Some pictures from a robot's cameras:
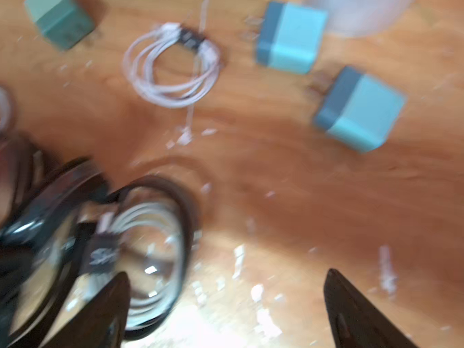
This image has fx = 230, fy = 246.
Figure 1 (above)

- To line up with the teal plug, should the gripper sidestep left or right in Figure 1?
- Left
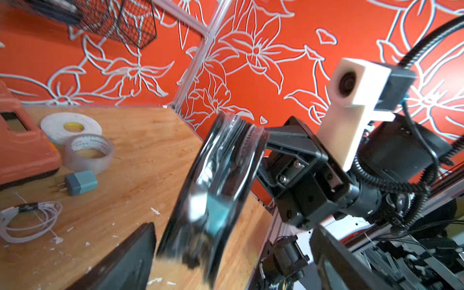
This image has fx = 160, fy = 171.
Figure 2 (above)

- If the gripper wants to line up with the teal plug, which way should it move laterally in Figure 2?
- Left
